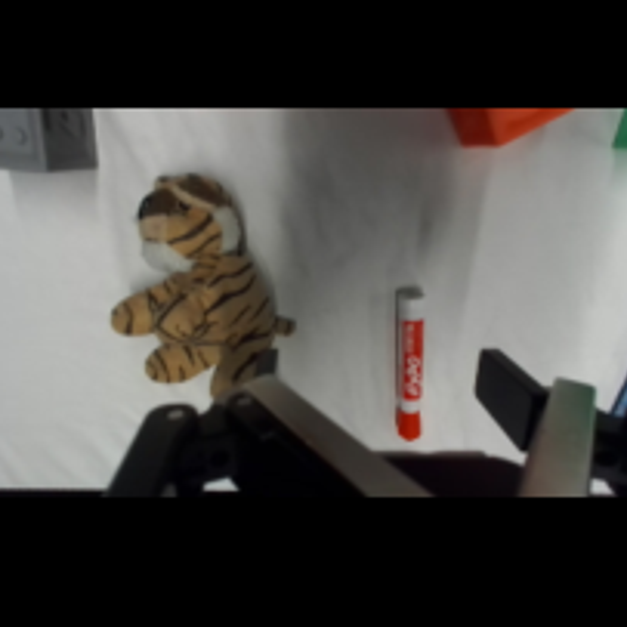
How far is the small striped toy tiger seen at (196, 301) located from the white desk seen at (35, 344)? No need to be exact. Answer: 17 cm
For the log: distance between point (211, 189) and the thin red pen seen at (409, 362)? No need to be exact. Answer: 18 cm
the camera and the small striped toy tiger seen at (196, 301) more than 10 cm apart? Answer: Yes
Estimate how far from the lens the white desk seen at (35, 344) is. No need to be exact. Answer: 28 cm
Report the depth value at point (591, 276). No need to be exact. Answer: 27 cm
